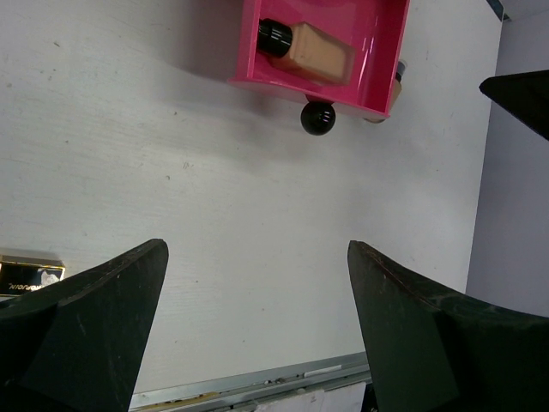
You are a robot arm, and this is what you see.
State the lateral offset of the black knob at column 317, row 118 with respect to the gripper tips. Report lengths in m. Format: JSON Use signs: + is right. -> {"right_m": 0.046}
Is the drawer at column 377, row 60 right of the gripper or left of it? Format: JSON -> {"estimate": "right"}
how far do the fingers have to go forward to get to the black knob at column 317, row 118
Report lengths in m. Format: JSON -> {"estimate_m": 0.158}
